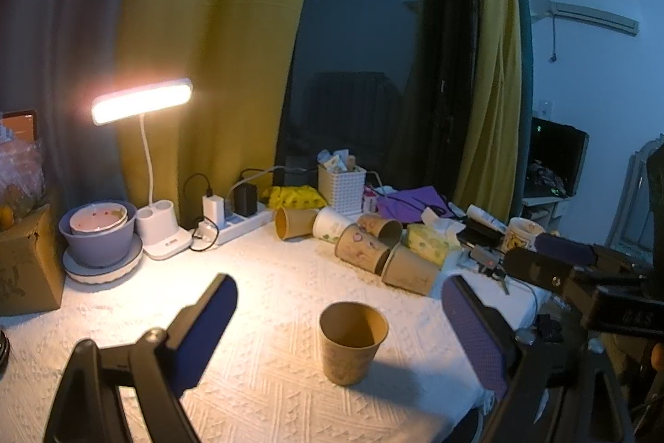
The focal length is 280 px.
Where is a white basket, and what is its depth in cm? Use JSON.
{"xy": [342, 189], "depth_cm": 70.5}
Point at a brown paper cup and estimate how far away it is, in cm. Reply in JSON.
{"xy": [353, 329], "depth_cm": 30.5}
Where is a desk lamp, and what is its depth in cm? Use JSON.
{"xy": [162, 236], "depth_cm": 47.8}
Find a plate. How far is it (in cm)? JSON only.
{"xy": [101, 275], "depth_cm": 32.5}
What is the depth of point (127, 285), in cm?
35.2
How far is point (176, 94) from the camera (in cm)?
33.8
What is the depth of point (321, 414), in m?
0.233
